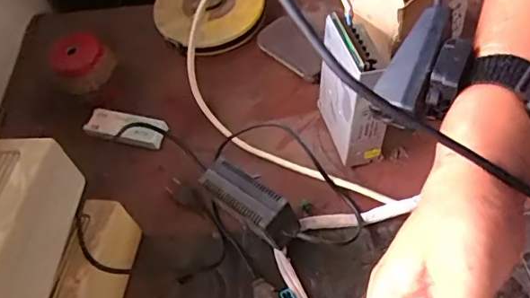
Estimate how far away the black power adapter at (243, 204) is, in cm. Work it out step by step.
Edge pixels: (208, 166), (294, 236)
True size ~ 11.4 cm
Size in the image = sqrt((294 - 208)**2 + (236 - 166)**2) = 111 px
Focal length ~ 510 px
Distance from the camera = focal length * true size / size in the image = 510 * 11.4 / 111 = 52.4 cm
